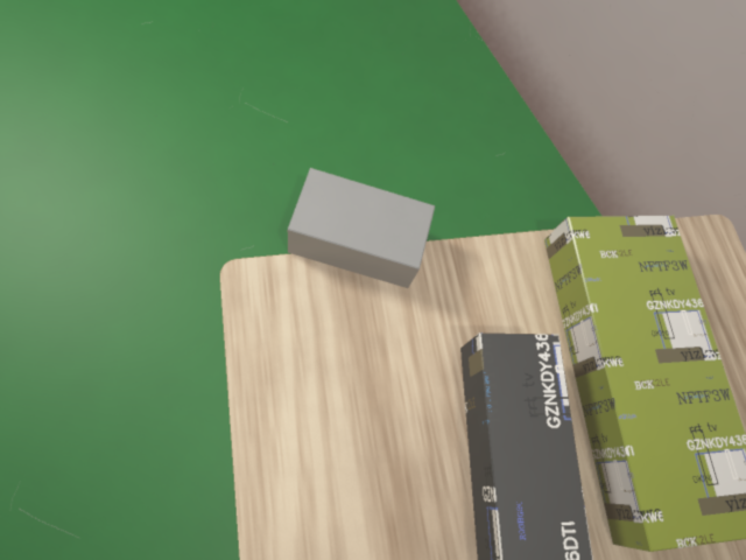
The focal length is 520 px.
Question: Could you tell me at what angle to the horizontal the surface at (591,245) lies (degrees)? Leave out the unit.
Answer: 0

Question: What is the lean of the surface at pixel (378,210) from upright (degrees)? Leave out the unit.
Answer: 90

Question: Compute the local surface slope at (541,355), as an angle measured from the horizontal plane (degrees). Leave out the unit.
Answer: 0

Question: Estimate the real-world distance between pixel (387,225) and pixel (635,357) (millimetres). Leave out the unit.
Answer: 190

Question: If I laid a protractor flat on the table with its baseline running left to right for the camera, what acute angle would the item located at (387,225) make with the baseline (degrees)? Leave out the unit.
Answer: 15

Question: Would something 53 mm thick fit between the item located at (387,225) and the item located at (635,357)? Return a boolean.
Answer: true

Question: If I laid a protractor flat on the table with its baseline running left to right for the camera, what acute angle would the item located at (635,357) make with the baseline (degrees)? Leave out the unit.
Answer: 85

